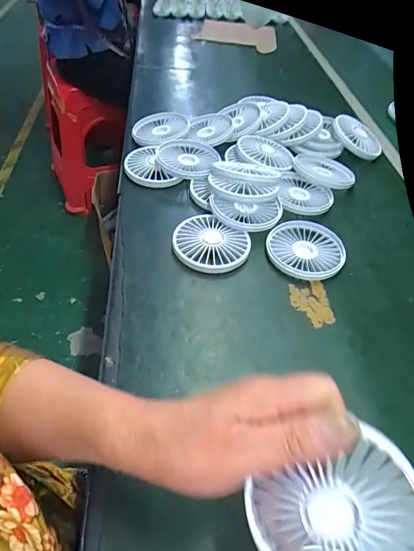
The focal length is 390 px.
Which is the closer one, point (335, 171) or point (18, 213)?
point (335, 171)

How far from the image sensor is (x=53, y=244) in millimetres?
1400

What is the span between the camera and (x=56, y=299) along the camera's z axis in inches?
48.72

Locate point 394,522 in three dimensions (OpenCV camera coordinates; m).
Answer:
(0.090, 0.119, 0.185)

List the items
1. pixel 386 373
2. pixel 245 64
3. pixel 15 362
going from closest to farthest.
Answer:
pixel 15 362 < pixel 386 373 < pixel 245 64

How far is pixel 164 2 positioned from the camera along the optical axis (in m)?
1.325

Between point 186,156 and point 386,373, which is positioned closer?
point 386,373

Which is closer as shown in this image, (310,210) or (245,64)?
(310,210)

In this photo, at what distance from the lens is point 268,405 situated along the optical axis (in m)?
0.200

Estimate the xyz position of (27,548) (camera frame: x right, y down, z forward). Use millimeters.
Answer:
(-85, 130, 183)

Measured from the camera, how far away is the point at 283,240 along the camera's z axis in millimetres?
464

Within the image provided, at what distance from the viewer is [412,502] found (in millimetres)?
183

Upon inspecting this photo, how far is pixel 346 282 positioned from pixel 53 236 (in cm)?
122.3

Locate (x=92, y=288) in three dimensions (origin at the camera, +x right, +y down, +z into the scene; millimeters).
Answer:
(-373, 43, 1254)

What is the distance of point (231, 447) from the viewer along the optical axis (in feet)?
0.605

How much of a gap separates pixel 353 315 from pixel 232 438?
25.6 centimetres

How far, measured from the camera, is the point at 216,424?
19.2cm

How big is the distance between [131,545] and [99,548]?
0.069ft

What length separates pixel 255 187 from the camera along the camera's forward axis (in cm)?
47.9

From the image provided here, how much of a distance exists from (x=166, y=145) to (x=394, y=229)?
342 millimetres

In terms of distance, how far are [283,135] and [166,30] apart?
0.804 metres

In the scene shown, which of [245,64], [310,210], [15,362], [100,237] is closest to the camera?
[15,362]

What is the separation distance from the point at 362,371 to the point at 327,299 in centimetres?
8.6
